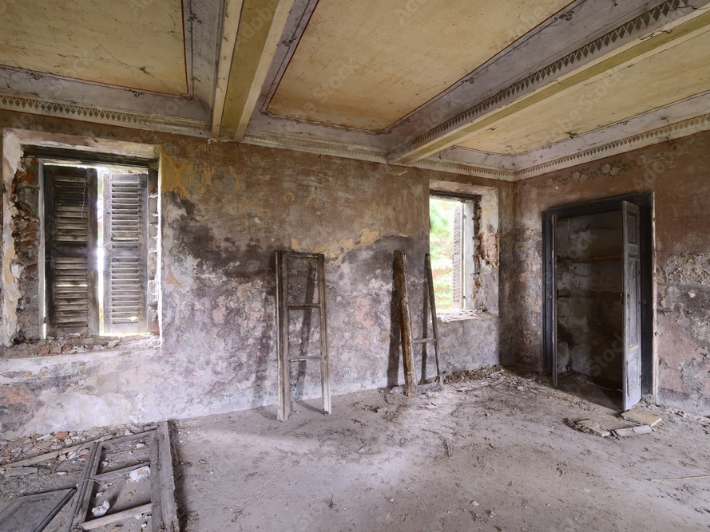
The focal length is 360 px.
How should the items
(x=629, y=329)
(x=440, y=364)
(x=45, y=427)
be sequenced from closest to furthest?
(x=45, y=427), (x=629, y=329), (x=440, y=364)

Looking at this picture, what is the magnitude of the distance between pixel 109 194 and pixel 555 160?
525 cm

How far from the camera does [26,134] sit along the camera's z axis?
8.93ft

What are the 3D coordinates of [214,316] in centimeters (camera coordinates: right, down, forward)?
(-125, 45, 318)

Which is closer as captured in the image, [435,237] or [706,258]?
[706,258]

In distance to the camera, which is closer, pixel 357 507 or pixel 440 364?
pixel 357 507

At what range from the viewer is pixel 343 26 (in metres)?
2.08

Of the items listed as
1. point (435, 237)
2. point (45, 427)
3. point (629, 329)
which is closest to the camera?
point (45, 427)

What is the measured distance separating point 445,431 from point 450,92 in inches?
109

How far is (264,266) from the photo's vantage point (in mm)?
3363

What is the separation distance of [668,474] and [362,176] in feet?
11.2

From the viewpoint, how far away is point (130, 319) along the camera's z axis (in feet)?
13.3

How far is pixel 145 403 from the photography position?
9.74ft

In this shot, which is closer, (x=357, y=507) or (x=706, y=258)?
(x=357, y=507)

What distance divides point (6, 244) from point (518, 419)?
4369mm

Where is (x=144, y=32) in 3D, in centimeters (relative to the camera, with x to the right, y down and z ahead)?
(-126, -140, 214)

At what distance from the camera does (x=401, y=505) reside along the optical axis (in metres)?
2.05

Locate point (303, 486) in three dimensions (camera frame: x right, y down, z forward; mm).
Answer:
(-318, 1376, 2222)

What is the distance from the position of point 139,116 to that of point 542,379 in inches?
193

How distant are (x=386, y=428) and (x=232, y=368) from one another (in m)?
1.47

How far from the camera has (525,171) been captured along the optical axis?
460cm

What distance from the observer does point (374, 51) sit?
7.58 ft

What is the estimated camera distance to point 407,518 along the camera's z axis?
1.94 m
